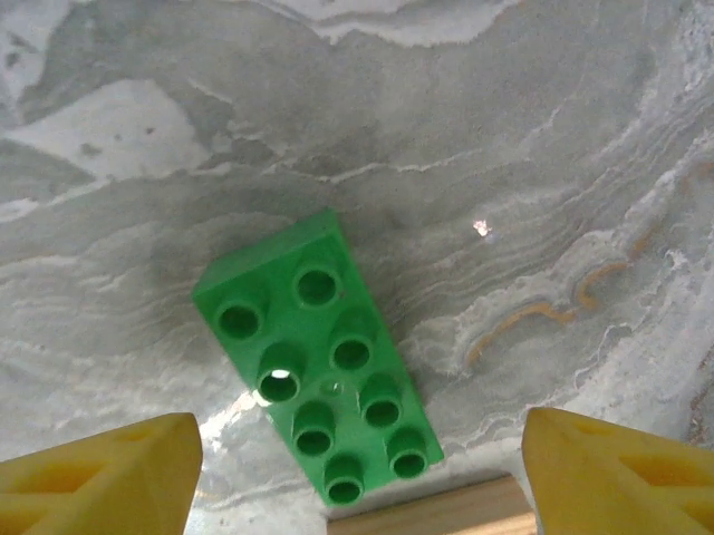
From the camera, how far is the spot at (337,363)? (in meters) Tell me briefly.
Answer: Its depth is about 0.088 meters.
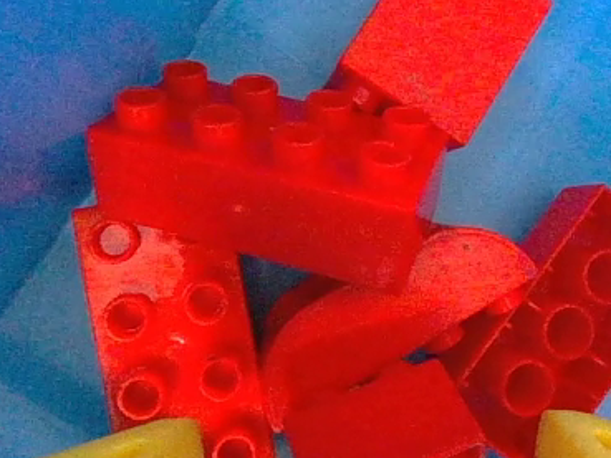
From the camera, how far is the spot at (532,114)? (in meters) Tell me briefly.
Answer: Its depth is about 0.166 meters.
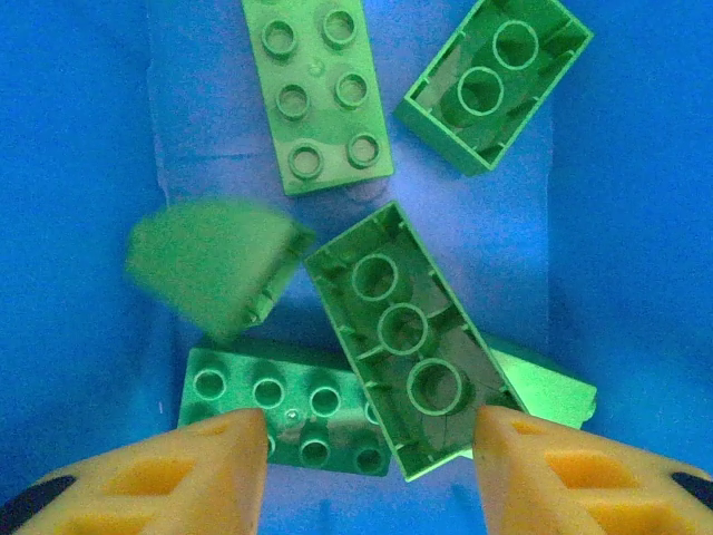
From the camera, how far is the spot at (502,426)? (in meters) Tell me briefly.
Answer: Its depth is about 0.078 meters.
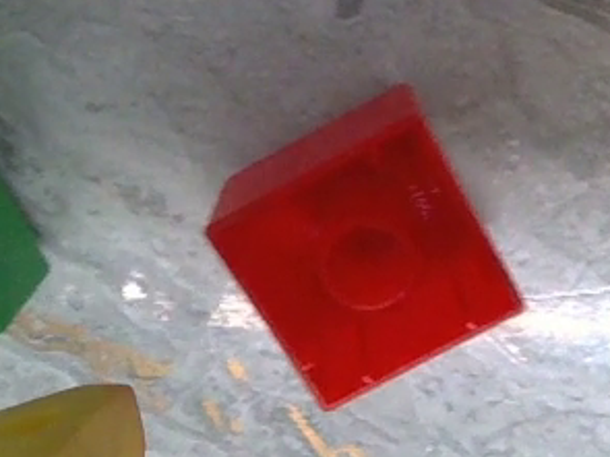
From the camera, how far is the spot at (582,125)? (in meters) Tell me briefly.
Answer: Its depth is about 0.123 meters.
